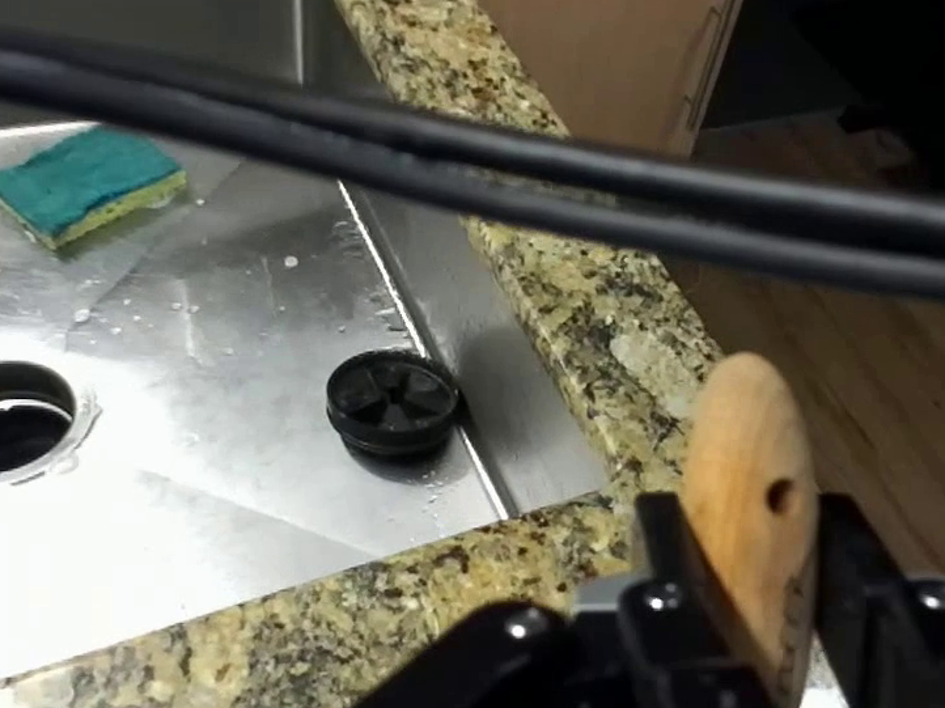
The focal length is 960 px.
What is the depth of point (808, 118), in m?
2.23
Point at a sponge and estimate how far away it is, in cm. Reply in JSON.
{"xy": [98, 174], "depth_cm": 68.9}
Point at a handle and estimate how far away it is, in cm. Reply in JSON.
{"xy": [750, 482], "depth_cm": 15.4}
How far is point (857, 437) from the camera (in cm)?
166.5
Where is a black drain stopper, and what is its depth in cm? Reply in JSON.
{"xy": [395, 397], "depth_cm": 62.4}
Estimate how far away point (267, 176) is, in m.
0.75
